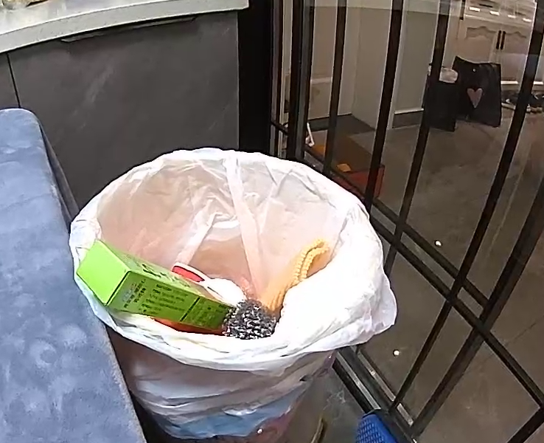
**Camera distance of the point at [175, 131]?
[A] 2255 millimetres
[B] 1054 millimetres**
B

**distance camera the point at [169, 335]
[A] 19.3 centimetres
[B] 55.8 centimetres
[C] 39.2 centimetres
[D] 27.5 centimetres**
D

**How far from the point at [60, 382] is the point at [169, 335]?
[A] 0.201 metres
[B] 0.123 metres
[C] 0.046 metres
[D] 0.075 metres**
D

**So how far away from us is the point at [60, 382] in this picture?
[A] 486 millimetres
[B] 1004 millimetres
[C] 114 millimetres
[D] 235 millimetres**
D

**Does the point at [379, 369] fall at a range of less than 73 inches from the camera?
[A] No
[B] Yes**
B

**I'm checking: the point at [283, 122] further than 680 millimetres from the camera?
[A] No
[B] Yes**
B

